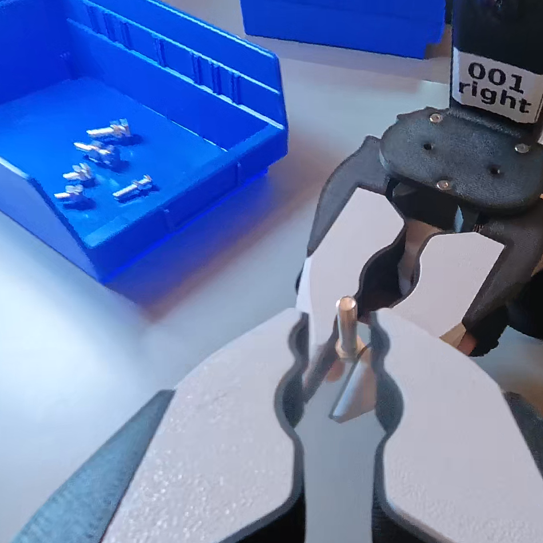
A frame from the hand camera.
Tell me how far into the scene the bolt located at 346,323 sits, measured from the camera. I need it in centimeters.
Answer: 14.1 cm
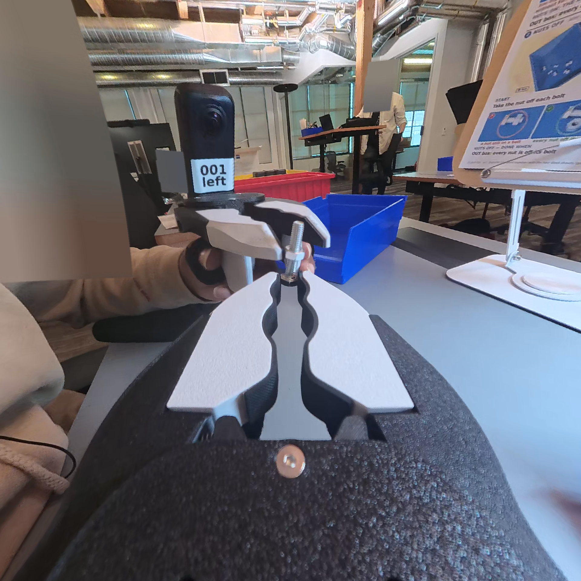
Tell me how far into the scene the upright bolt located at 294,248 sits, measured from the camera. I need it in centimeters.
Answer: 12.6 cm
